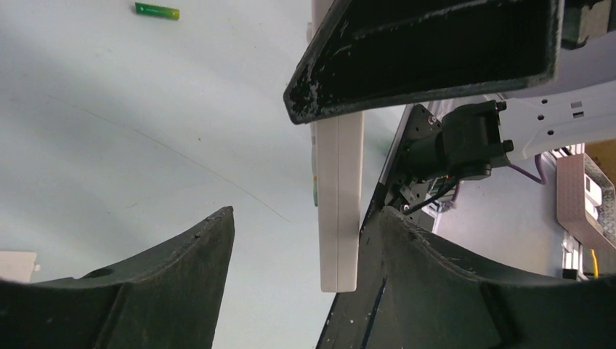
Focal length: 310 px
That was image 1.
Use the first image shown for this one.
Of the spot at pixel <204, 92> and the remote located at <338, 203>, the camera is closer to the remote located at <338, 203>.
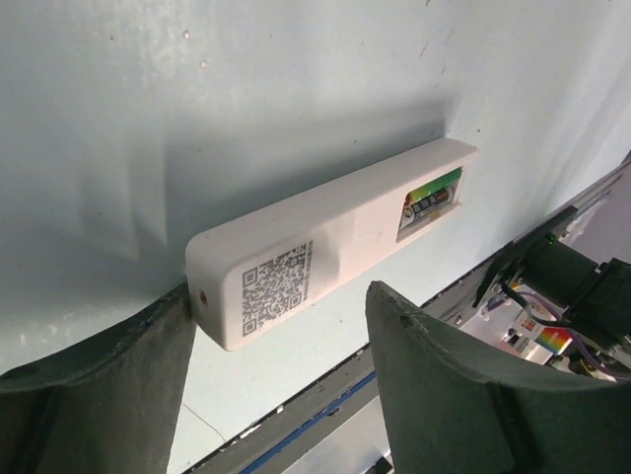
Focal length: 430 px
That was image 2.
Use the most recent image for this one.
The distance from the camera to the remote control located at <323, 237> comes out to 13.9 centimeters.
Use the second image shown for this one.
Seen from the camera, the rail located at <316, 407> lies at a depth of 32.7 centimeters.
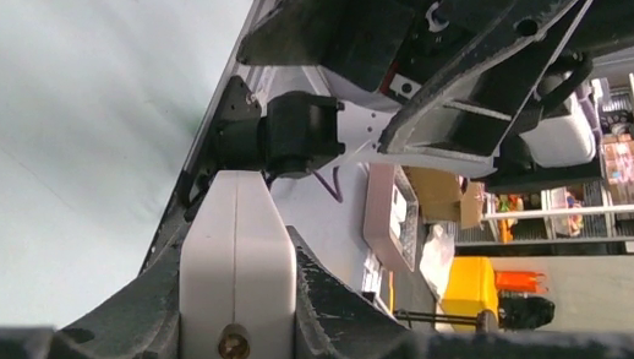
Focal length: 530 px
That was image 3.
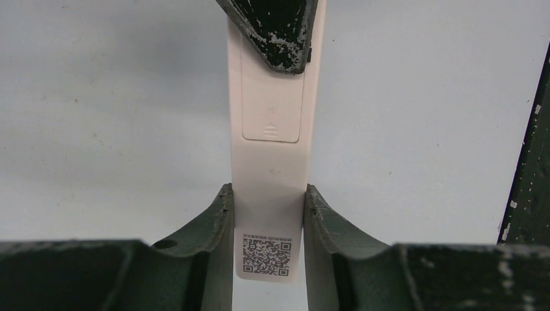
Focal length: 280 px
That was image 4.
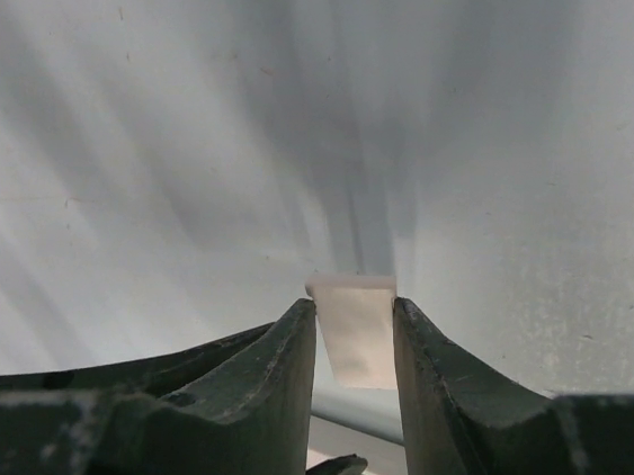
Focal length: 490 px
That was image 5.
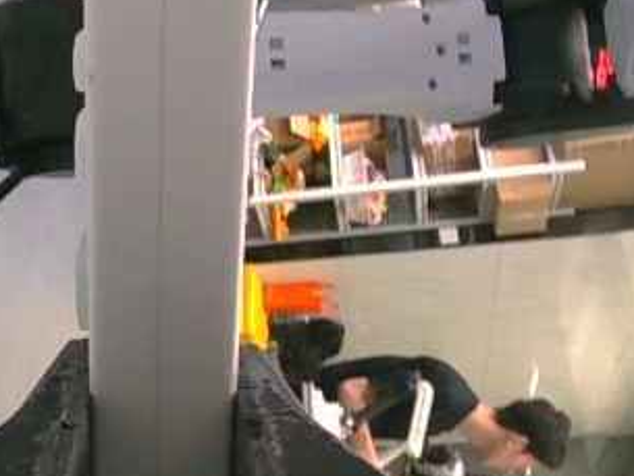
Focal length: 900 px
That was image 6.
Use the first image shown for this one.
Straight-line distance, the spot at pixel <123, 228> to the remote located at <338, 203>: 23.7 centimeters.
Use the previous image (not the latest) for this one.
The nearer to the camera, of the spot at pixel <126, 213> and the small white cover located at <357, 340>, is the small white cover located at <357, 340>.
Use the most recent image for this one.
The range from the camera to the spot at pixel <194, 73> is 9.8 centimeters.
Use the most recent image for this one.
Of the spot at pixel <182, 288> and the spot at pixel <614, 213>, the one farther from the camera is the spot at pixel <614, 213>.
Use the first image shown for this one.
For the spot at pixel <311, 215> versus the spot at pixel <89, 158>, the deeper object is the spot at pixel <311, 215>.
